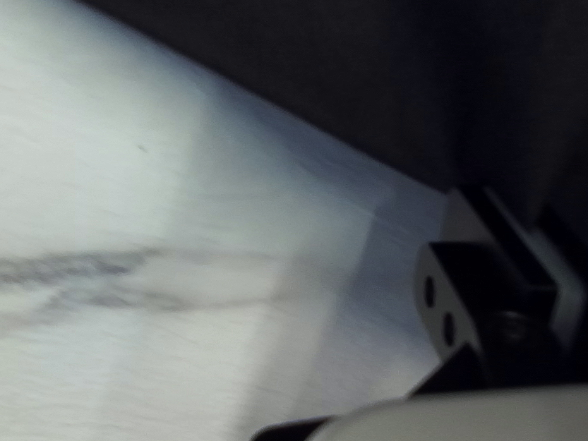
Query: With the surface at (398, 91) as zero, what's the depth of the surface at (60, 312) in meters? Round it.
Result: 0.04
Query: With the surface at (36, 76) as zero, what's the depth of the surface at (110, 273) in meters? Round it.
Result: 0.04
Query: How long would a straight line from the surface at (398, 91) to the surface at (60, 312) be in meters? Round it.
Result: 0.13
Query: What depth would a depth sensor at the camera report for the surface at (563, 209) in meters? Round it.
Result: 0.25
Query: Give the depth of the surface at (18, 290) relative to the camera. In meters, please. Round it.
Result: 0.23
Query: Kindly provide the distance between the surface at (306, 242) and the surface at (18, 290). In meters, please. Round it.
Result: 0.10
Query: Is the gap between the camera and the surface at (306, 242) smaller than 0.2 m? Answer yes or no.
Result: No.
